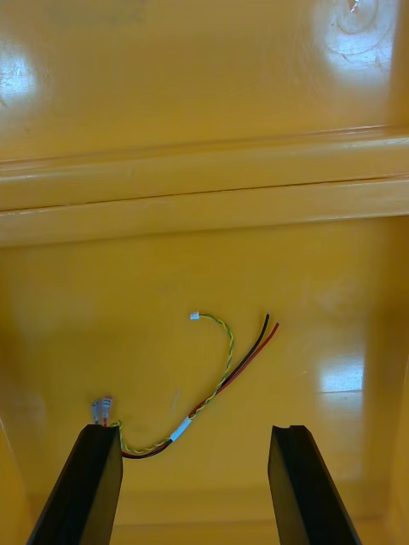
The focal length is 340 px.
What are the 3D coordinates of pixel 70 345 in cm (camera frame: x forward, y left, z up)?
(23.3, 8.8, -5.1)

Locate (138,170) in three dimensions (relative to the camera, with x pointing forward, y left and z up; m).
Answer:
(0.132, 0.023, 0.040)

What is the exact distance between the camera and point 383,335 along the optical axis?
22.8 cm

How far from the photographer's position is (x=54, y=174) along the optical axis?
0.438 feet

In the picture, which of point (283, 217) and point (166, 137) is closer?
point (283, 217)

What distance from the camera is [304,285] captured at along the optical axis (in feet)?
0.71

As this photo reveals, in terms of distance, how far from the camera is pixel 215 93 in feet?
0.59

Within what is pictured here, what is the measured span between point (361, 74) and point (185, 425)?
0.829 ft

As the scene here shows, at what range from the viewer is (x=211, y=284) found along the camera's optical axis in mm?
216

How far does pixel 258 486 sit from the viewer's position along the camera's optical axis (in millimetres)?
275

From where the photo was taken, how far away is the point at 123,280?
0.22 meters

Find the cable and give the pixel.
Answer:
[180,429]

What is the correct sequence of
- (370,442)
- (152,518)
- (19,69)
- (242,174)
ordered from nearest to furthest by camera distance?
(242,174) < (19,69) < (370,442) < (152,518)

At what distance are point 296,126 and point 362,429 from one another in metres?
0.23

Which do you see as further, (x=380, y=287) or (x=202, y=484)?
(x=202, y=484)

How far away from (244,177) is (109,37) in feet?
0.37

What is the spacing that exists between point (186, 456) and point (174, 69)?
0.27m

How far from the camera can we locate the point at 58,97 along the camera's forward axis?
181mm
